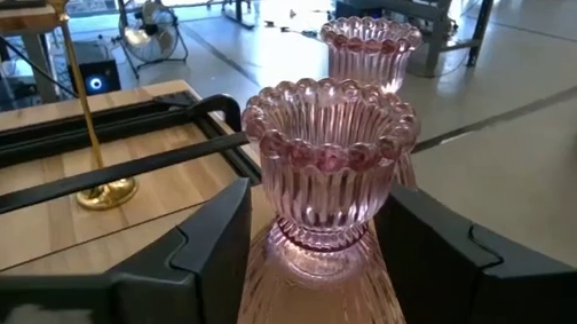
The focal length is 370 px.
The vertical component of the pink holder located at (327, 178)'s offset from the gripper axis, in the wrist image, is 18 mm up.
